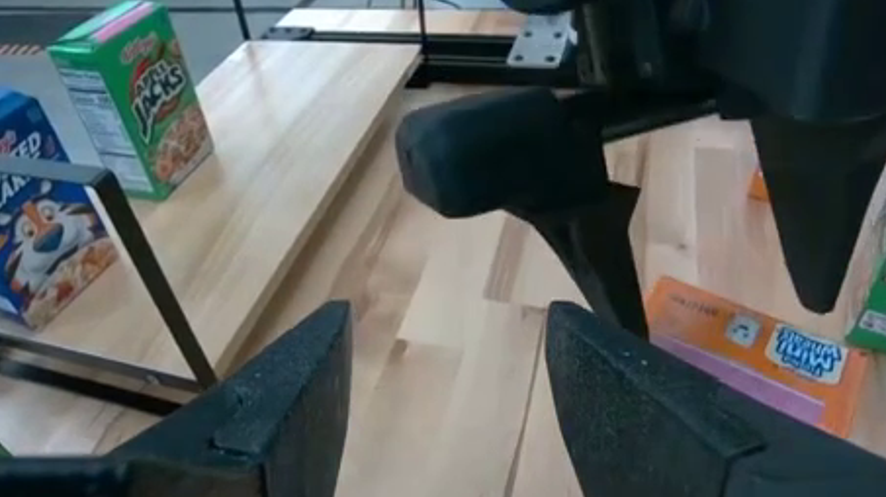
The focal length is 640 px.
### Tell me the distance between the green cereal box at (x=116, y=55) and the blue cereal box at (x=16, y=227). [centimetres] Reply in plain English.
Straight-line distance, the green cereal box at (x=116, y=55) to the blue cereal box at (x=16, y=227): 12.6 centimetres.

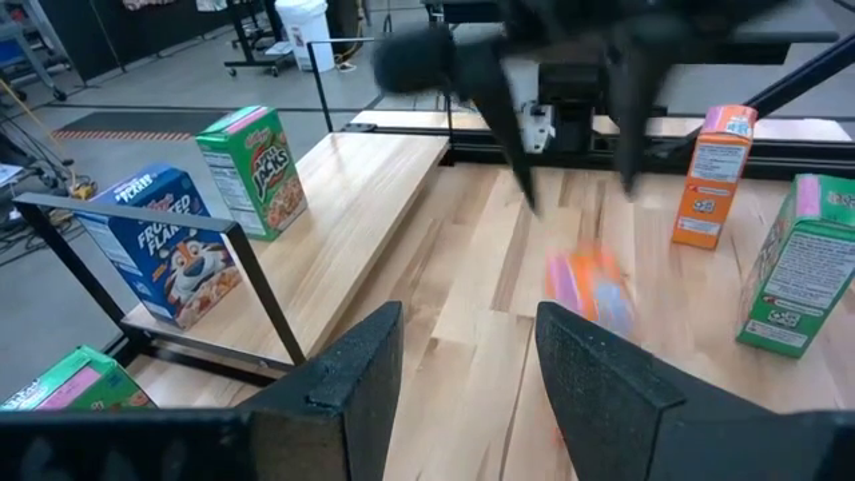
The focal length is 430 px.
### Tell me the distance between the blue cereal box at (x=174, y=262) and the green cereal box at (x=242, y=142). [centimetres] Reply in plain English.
Straight-line distance, the blue cereal box at (x=174, y=262) to the green cereal box at (x=242, y=142): 12.8 centimetres.

